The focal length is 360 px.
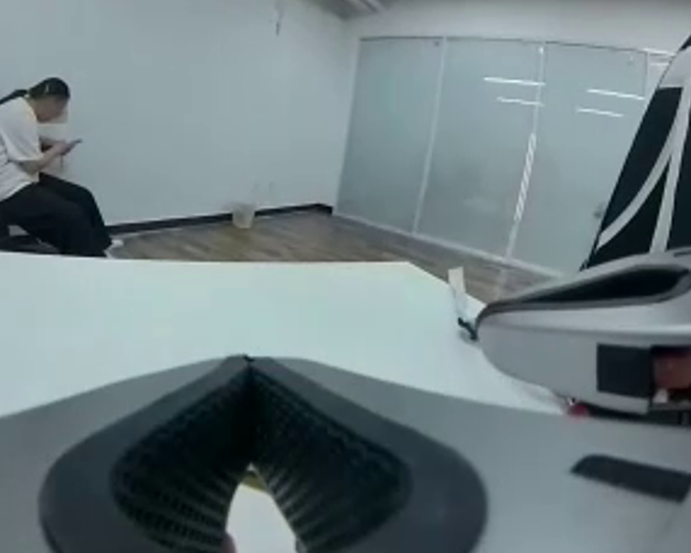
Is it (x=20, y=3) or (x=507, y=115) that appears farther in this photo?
(x=507, y=115)

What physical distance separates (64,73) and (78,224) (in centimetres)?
114.8

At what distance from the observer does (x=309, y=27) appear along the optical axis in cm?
349.8

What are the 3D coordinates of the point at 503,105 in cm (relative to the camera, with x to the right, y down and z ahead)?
(179.0, -174.4, 370.0)

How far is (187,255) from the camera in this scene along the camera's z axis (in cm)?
255.3

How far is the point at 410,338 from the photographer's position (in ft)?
1.626

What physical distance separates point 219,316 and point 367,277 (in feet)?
0.990

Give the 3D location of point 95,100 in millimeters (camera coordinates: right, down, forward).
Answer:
(-1663, -1149, 1880)

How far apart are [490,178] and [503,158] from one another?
0.810 feet

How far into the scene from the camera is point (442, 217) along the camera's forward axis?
436.4 centimetres

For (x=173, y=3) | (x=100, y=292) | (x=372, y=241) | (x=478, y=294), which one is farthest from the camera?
(x=372, y=241)

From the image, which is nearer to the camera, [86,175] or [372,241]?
[86,175]

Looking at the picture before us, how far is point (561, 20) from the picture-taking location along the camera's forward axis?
316.0cm

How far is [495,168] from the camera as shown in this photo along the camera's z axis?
3931 mm

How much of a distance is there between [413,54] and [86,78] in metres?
3.652

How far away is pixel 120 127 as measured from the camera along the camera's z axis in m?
2.128

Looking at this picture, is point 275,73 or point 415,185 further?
point 415,185

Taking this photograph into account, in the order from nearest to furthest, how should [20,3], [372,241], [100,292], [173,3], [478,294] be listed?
[100,292], [20,3], [173,3], [478,294], [372,241]

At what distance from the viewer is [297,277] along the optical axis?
58.6cm

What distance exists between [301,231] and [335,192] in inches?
56.54

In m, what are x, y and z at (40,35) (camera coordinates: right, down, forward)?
(-1.790, -1.397, 1.359)

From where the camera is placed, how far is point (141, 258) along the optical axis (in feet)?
7.498

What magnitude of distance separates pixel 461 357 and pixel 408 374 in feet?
0.307
